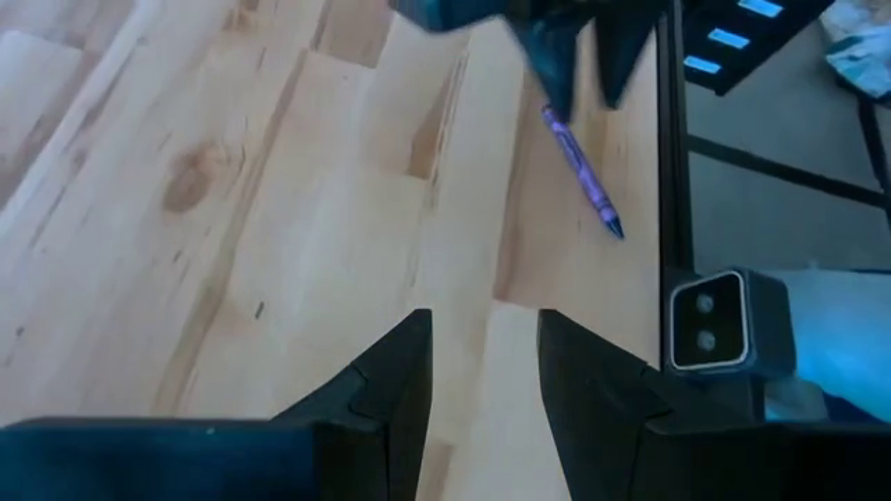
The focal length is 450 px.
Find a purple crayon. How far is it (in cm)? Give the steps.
Position in the image: (595, 192)
Edge pixels: (547, 106), (622, 238)
Size in pixels = sqrt((622 - 547)^2 + (238 - 106)^2) = 152 px
Real size: about 9.2 cm
Distance from the camera = focal length * real size / size in pixels = 450 * 9.2 / 152 = 27.2 cm
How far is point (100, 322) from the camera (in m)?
0.185
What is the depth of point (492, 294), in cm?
22.8
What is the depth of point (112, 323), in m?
0.186
